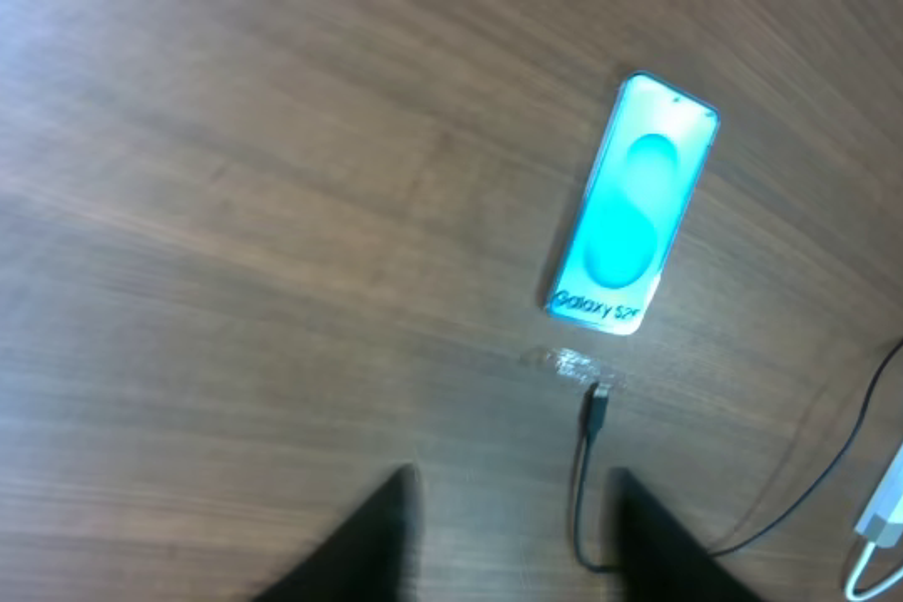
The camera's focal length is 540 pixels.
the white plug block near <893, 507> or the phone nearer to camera phone
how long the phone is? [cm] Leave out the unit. 14.7
